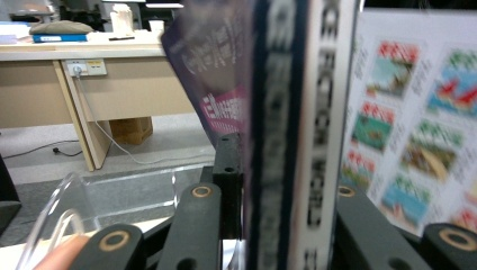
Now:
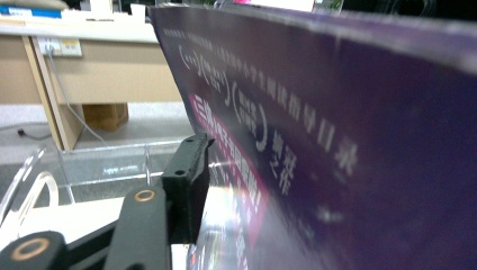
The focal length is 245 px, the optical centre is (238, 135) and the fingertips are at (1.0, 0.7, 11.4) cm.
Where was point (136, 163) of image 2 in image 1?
[162, 189]
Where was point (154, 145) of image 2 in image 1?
[178, 170]
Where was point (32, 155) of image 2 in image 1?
[59, 187]
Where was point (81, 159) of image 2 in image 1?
[106, 189]
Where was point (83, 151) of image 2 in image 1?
[108, 181]
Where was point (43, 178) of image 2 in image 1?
[68, 216]
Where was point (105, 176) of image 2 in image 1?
[131, 205]
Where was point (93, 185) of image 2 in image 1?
[120, 215]
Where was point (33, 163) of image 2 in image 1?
[60, 195]
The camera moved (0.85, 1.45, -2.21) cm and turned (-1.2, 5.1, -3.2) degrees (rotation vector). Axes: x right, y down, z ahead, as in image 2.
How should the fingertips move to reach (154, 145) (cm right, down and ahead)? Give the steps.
Match in image 1: (178, 170)
Lens distortion: small
With the camera's turn undone = (178, 170) rotated by (1.2, -5.1, 3.2) degrees = (153, 162)
Parallax in y = 162 - 145 = 17 px
Pixels from centre = 162 - 135 = 27 px
Depth = (focal length * move down - pixels from centre * move ahead) / parallax = (245 * 1.45 - 27 * (-2.21)) / 17 = (355.25 - (-59.67)) / 17 = 414.92 / 17 = 24.4 cm
Right of the camera = (x - centre x) * depth / focal length = (154 - 238) * 24.4 / 245 = -8.4 cm
Down from the camera = (y - centre y) * depth / focal length = (145 - 135) * 24.4 / 245 = 1.0 cm
From the fingertips = (right, down, depth) - fingertips = (-8.4, 1.0, 24.4) - (1.0, 0.7, 11.4) = (-9.4, 0.3, 13.0) cm
Would closing now pinch that exact spot? no
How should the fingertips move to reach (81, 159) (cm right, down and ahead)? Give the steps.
Match in image 1: (106, 189)
Lens distortion: small
With the camera's turn undone = (106, 189) rotated by (1.2, -5.1, 3.2) degrees = (74, 178)
Parallax in y = 178 - 159 = 19 px
Pixels from centre = 178 - 135 = 43 px
Depth = (focal length * move down - pixels from centre * move ahead) / parallax = (245 * 1.45 - 43 * (-2.21)) / 19 = (355.25 - (-95.03)) / 19 = 450.28 / 19 = 23.7 cm
Right of the camera = (x - centre x) * depth / focal length = (81 - 238) * 23.7 / 245 = -15.2 cm
Down from the camera = (y - centre y) * depth / focal length = (159 - 135) * 23.7 / 245 = 2.3 cm
From the fingertips = (right, down, depth) - fingertips = (-15.2, 2.3, 23.7) - (1.0, 0.7, 11.4) = (-16.2, 1.6, 12.3) cm
Would closing now pinch that exact spot? no
